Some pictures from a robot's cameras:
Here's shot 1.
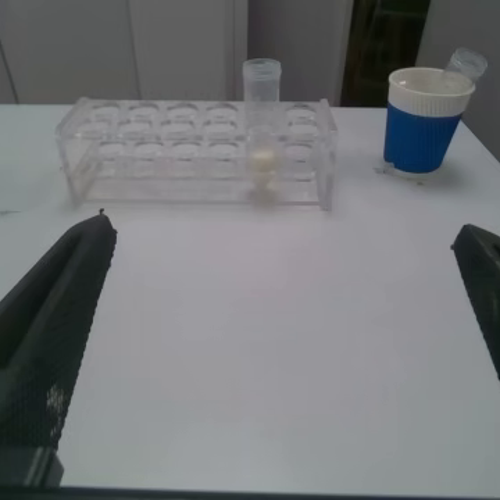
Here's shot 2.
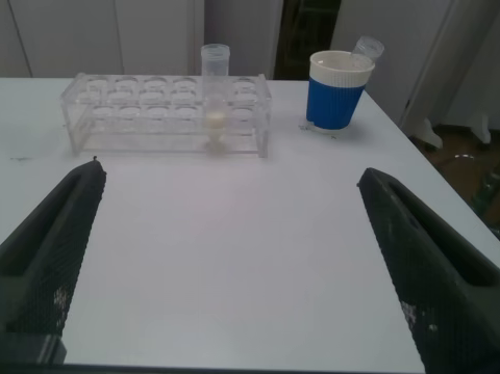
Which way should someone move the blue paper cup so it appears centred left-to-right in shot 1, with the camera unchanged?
Left.
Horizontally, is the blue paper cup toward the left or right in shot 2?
Right.
